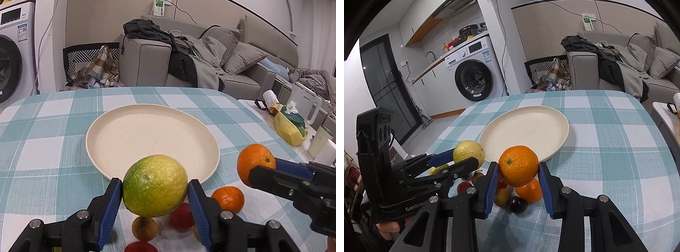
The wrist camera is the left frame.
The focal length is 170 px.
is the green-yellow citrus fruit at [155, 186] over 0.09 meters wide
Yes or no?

no

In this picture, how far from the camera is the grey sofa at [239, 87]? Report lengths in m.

1.192 meters

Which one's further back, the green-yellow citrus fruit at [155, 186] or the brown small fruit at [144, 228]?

the brown small fruit

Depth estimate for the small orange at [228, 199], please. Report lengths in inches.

6.1 inches

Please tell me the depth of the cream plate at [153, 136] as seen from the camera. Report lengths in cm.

27.6 centimeters

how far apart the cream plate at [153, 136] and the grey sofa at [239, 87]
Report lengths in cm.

122.7 centimeters

